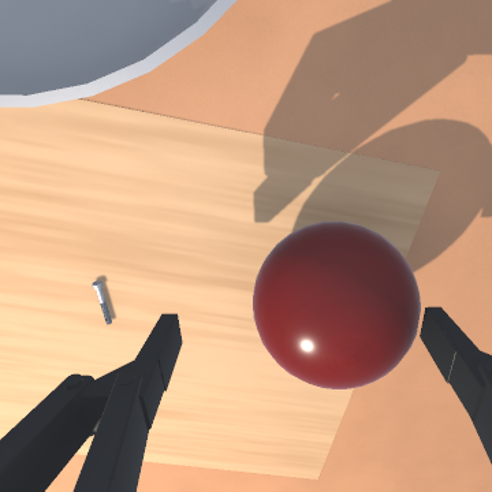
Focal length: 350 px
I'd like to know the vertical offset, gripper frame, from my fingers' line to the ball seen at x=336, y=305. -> up: 2.0 cm
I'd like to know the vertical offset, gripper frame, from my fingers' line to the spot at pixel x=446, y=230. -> up: 1.9 cm
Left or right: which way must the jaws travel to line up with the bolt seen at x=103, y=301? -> left
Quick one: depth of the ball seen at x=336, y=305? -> 11.1 cm
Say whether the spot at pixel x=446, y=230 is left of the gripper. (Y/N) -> N
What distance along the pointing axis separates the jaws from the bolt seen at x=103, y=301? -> 4.2 cm
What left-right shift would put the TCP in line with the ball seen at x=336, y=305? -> right: 0.9 cm
